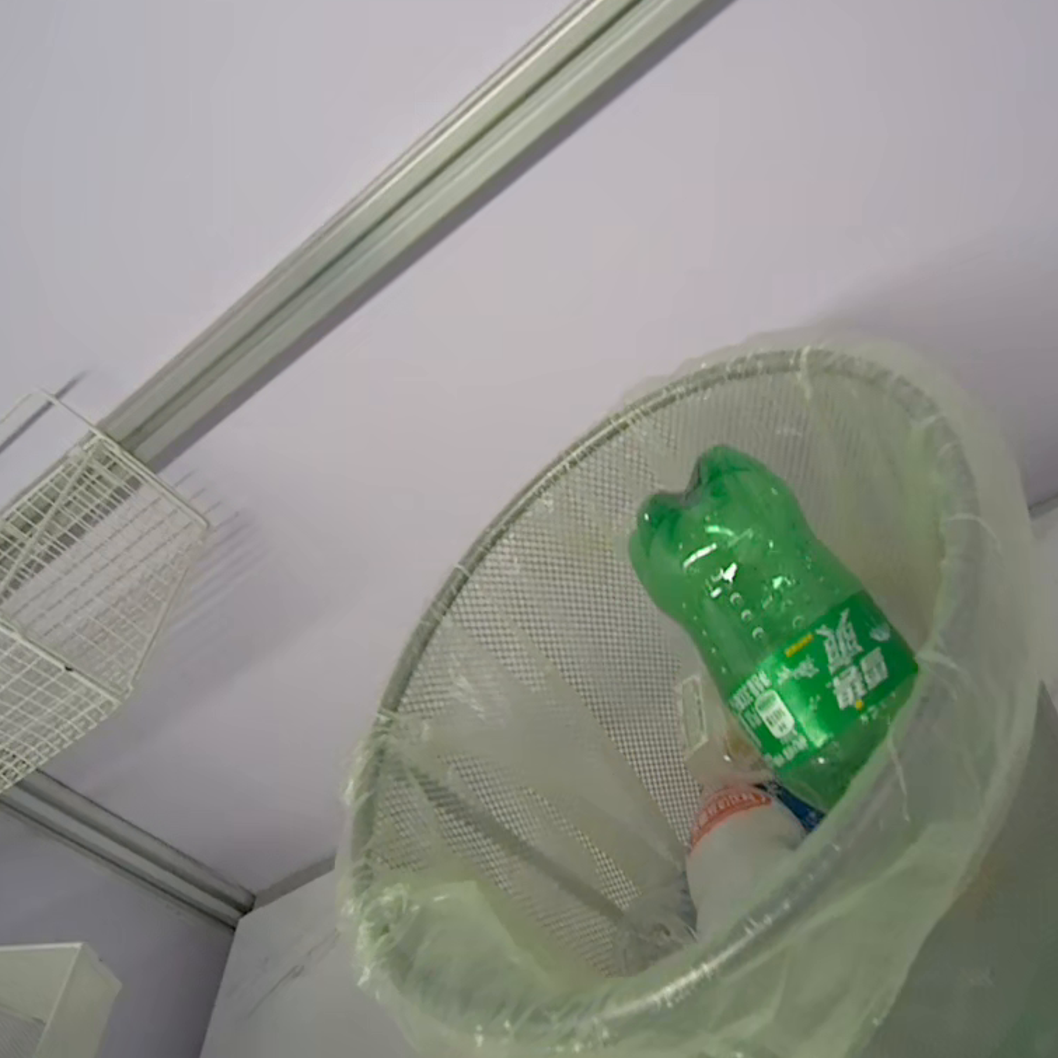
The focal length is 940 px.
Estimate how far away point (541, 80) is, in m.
0.457
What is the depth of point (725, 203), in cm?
51.4
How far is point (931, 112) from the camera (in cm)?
48.6
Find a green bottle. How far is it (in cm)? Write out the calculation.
Pixel: (792, 632)
Endpoints: (710, 672), (846, 569)
Apparent size = sqrt((846 - 710)**2 + (672 - 569)**2) = 171 px
Actual size ~ 5.7 cm
Depth = focal length * actual size / apparent size = 940 * 5.7 / 171 = 31.3 cm
